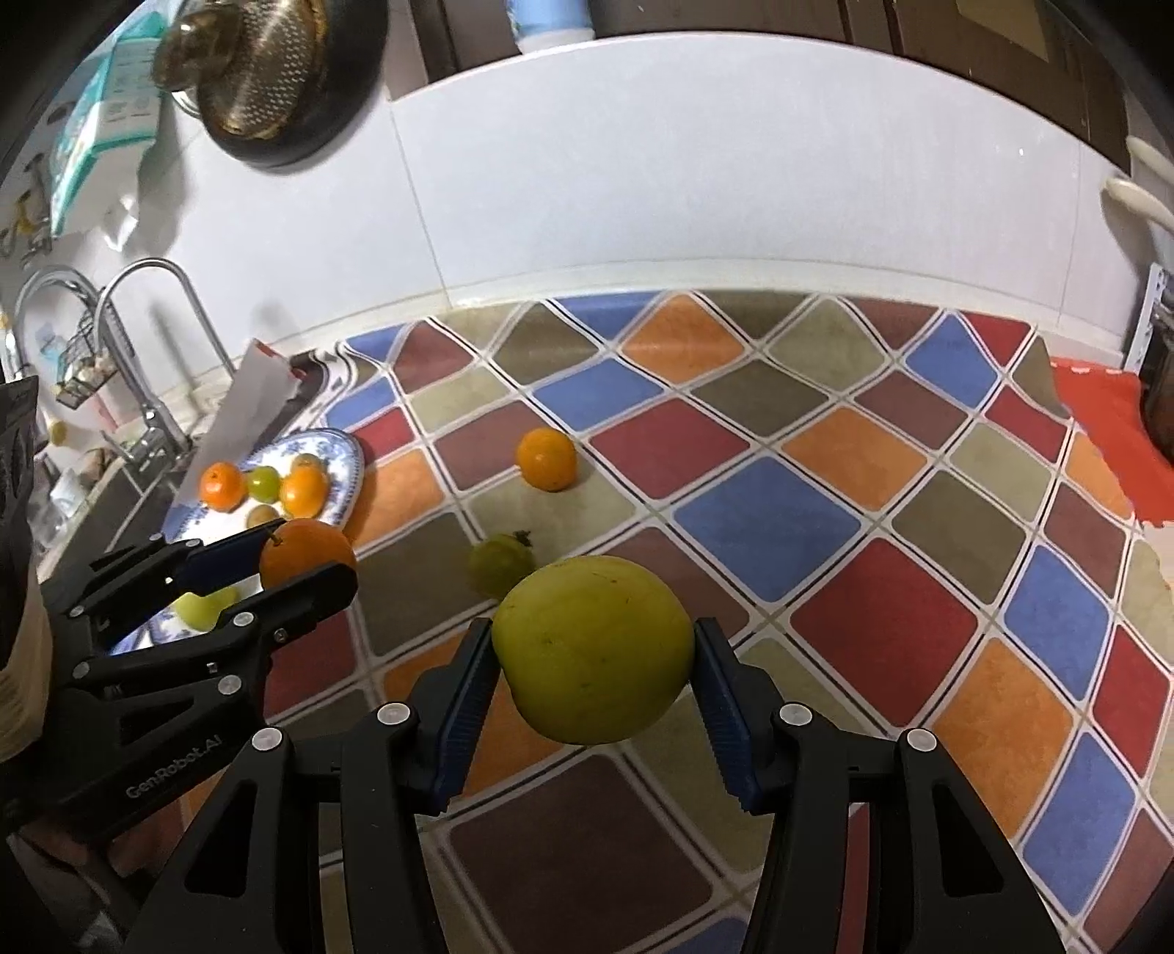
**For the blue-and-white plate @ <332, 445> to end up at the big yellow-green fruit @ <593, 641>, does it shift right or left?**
right

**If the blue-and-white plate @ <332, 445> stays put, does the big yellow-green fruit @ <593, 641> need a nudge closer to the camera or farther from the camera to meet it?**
farther

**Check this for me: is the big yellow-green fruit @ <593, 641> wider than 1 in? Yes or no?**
yes

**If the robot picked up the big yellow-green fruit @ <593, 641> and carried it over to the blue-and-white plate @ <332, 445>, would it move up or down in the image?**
up

